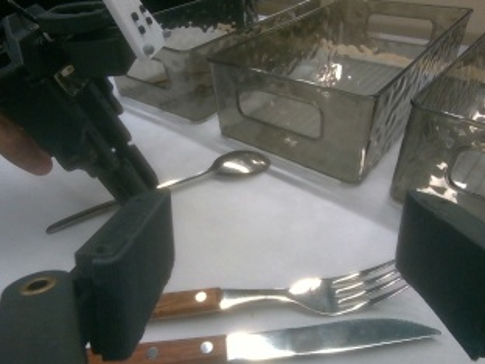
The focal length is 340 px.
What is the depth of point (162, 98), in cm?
37.5
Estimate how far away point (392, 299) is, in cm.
19.2
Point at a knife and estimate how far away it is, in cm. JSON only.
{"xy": [358, 333], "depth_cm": 17.5}
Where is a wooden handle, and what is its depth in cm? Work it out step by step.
Location: (190, 302)
Endpoints: (185, 290), (188, 315)
Size in the image = sqrt((188 - 185)^2 + (315 - 290)^2) = 25 px
Actual size: about 1.3 cm
Distance from the camera = focal length * actual size / size in the image = 340 * 1.3 / 25 = 17.7 cm
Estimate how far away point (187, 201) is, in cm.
26.8
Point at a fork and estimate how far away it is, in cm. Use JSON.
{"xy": [331, 296], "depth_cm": 19.5}
